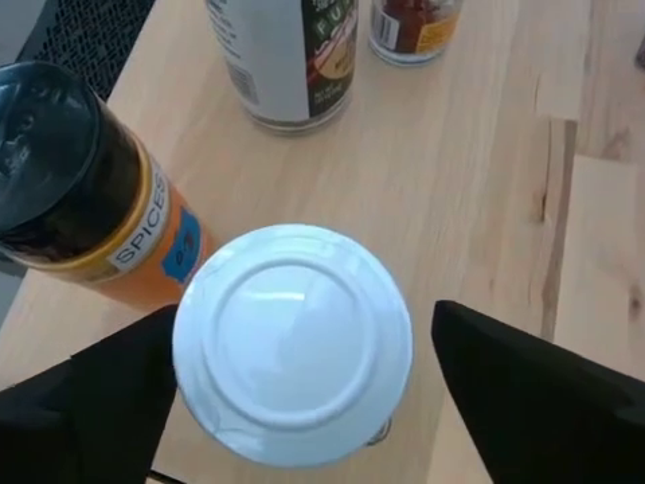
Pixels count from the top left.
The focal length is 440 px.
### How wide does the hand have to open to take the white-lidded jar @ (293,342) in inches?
Width-wise, the white-lidded jar @ (293,342) comes in at 1.7 inches.

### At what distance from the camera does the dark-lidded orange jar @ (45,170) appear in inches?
Seen from the camera, the dark-lidded orange jar @ (45,170) lies at a depth of 3.6 inches.

